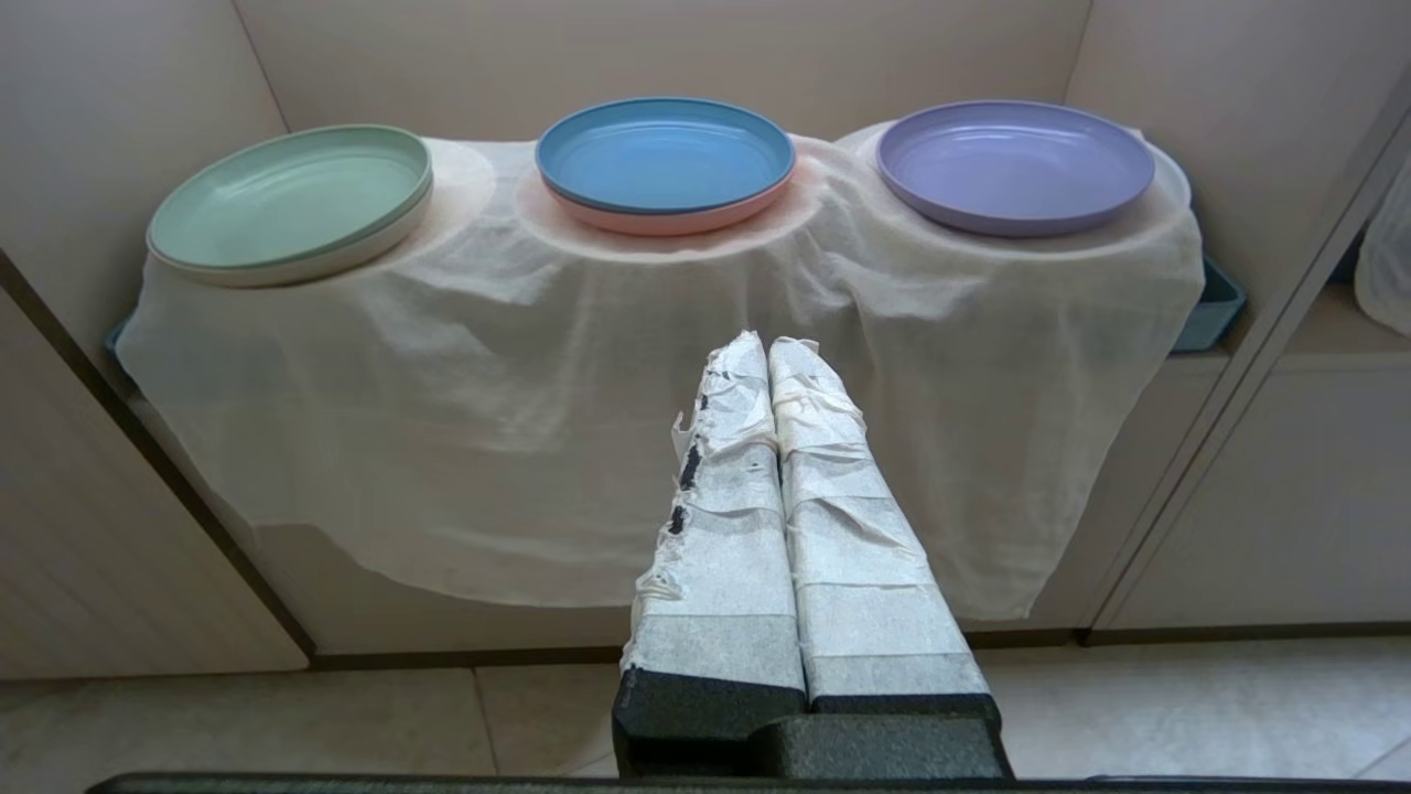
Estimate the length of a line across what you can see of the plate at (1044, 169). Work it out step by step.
Physical size ≈ 19.0 cm
Edges: (879, 169), (1154, 169)
Size in pixels = 1154 − 879 = 275 px
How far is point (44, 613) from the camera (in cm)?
68.2
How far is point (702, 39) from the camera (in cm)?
68.2
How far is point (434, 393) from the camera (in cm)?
45.7
